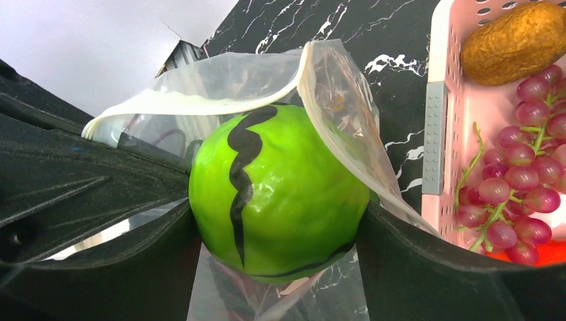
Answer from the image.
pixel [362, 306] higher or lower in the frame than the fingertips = Lower
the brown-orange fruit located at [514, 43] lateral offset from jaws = Right 159 mm
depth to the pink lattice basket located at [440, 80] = 200 mm
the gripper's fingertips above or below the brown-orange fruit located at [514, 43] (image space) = Below
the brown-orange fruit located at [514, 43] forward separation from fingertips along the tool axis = 102 mm
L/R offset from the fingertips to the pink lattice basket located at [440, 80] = Right 113 mm
